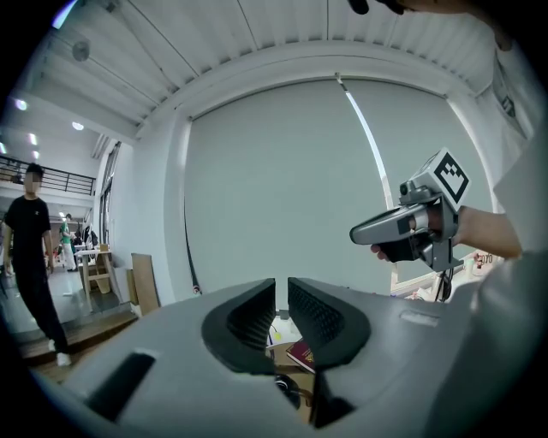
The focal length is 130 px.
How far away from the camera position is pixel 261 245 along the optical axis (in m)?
0.96

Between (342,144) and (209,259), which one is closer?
(342,144)

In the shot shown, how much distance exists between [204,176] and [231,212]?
49.0cm

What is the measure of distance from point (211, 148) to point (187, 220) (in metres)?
0.77

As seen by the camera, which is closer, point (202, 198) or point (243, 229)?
point (243, 229)

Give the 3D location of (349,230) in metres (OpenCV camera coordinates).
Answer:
(0.492, 0.089, 0.809)

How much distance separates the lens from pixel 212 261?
108.0 cm

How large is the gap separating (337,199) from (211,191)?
1.05m

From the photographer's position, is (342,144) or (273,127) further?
(273,127)

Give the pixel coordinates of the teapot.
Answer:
(287, 389)

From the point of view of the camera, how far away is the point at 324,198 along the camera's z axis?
0.86 meters

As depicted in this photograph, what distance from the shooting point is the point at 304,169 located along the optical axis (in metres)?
0.90

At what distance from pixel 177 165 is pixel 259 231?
3.658 feet

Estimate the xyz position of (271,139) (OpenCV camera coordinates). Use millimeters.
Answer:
(-43, -644, 964)

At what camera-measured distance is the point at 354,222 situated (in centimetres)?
80.5

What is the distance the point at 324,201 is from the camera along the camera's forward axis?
860 mm

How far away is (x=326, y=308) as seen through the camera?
6.1 cm

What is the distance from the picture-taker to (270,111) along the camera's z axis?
977 millimetres
